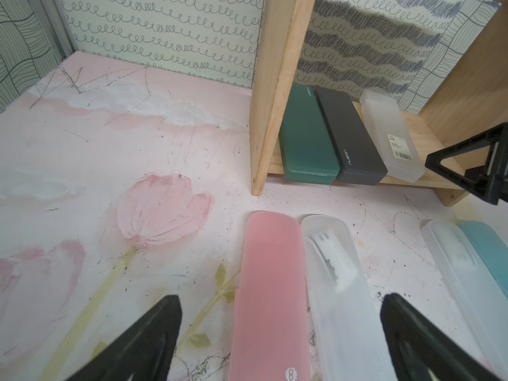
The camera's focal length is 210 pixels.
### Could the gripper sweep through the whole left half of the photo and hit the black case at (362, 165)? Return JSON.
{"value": "no"}

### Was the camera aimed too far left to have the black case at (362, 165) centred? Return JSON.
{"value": "yes"}

